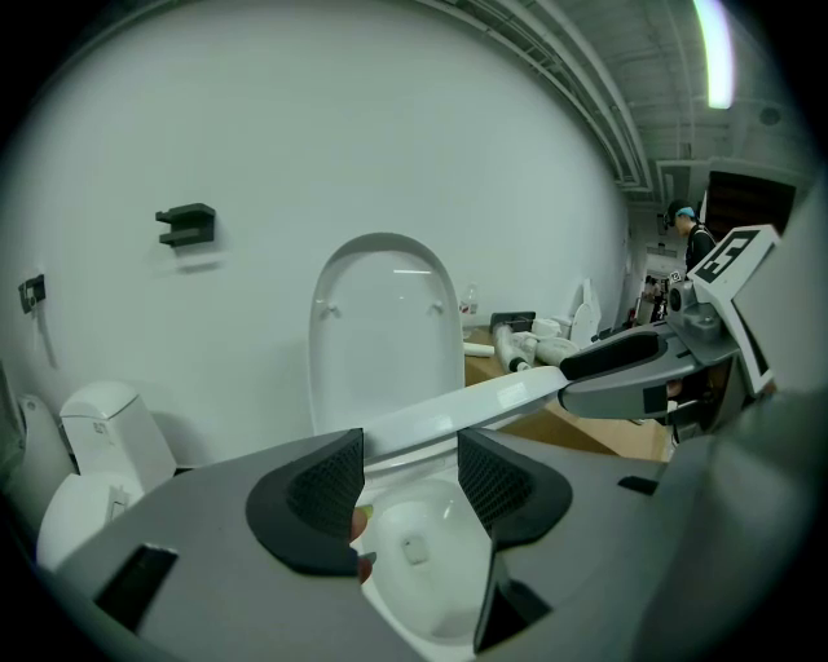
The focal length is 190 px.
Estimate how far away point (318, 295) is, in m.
0.37
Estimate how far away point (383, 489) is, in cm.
35.8
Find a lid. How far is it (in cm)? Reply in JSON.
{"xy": [386, 339], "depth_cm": 45.6}
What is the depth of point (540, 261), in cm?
101.4
